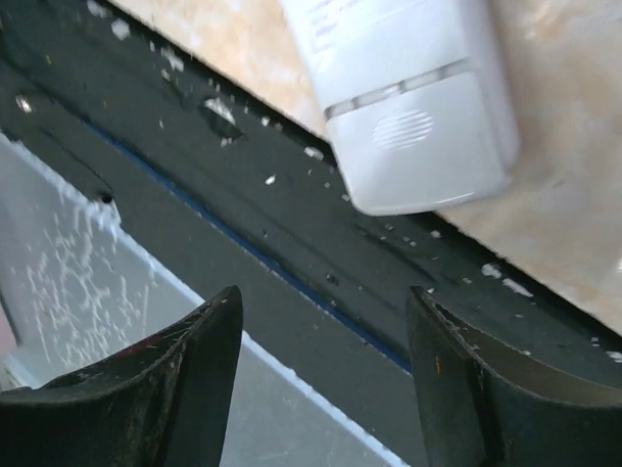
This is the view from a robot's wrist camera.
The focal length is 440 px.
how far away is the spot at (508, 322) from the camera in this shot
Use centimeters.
15.0 centimeters
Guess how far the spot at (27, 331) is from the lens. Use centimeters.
45.6 centimeters
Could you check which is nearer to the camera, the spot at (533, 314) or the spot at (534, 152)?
the spot at (534, 152)
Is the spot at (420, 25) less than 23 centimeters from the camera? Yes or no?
yes
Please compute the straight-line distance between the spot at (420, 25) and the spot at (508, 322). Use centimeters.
10.2 centimeters
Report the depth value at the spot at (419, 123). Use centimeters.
11.9 centimeters
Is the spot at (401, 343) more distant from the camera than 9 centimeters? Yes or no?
yes
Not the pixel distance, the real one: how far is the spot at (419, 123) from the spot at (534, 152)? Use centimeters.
3.6 centimeters
